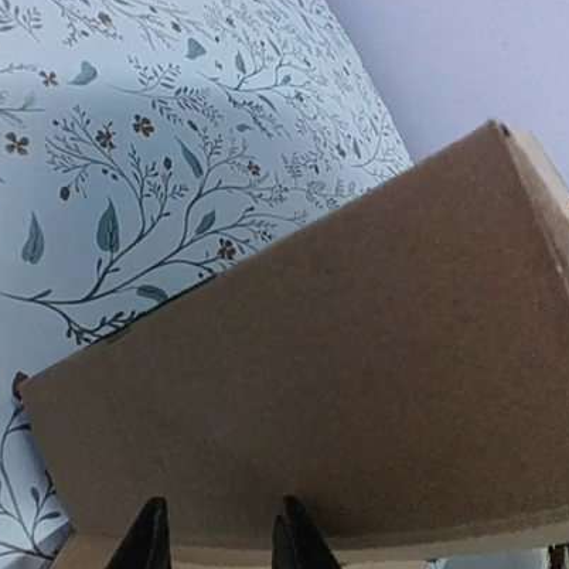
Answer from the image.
The cardboard at column 426, row 365 sits on which side of the fingers, left or right? Use a full sentence.

The lateral correction needed for the cardboard at column 426, row 365 is to the right.

In the wrist cam view, is the cardboard at column 426, row 365 up or down from where the gripper points, and by how much, in millimetres? No need to be exact. Use a full sentence.

In the wrist view, the vertical jog that puts the tool tip in line with the cardboard at column 426, row 365 is 42 mm up.

